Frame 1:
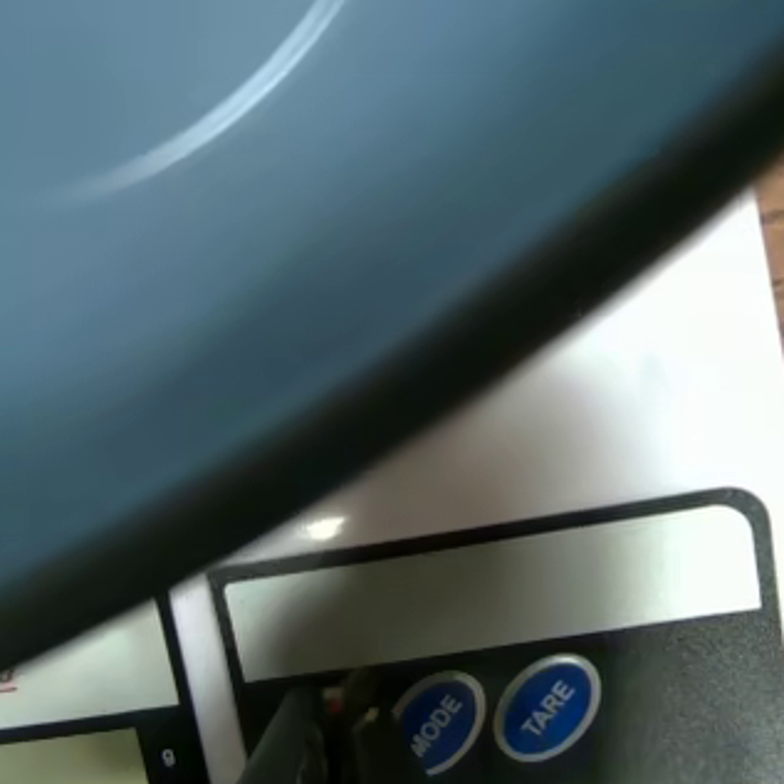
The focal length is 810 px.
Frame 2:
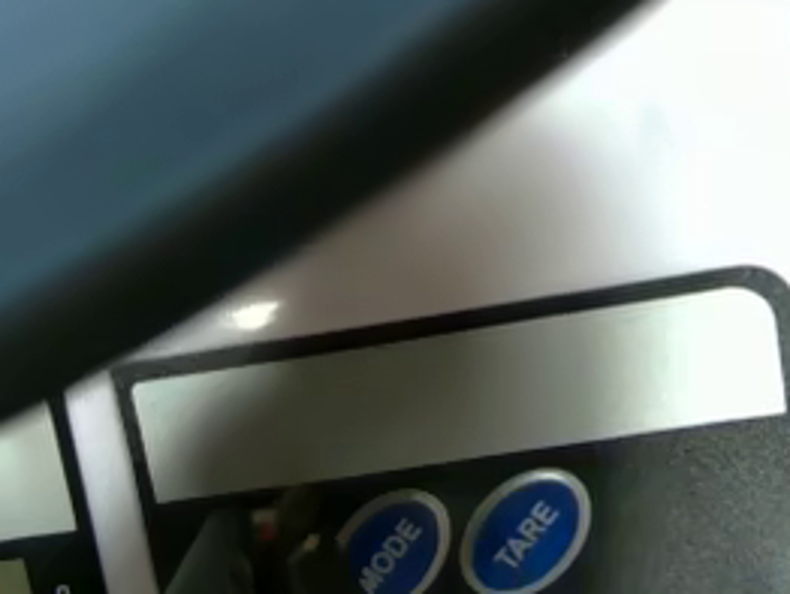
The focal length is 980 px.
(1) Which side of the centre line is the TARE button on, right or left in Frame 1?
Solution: Right
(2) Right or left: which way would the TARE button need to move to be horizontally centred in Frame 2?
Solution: Left
